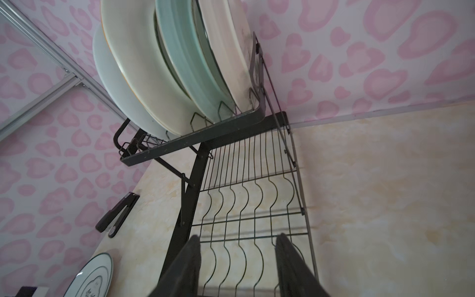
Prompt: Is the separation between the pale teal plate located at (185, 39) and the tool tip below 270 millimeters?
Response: yes

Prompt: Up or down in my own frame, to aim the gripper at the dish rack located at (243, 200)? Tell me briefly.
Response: Move the gripper down.

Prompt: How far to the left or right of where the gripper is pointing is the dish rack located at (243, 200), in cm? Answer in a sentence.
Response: To be in line with the dish rack located at (243, 200), the fingertips should slide 2.1 centimeters to the right.

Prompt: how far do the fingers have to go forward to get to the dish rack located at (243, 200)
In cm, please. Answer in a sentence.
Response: In the pointing direction, the distance still to close between the jaws and the dish rack located at (243, 200) is 24.4 centimeters.

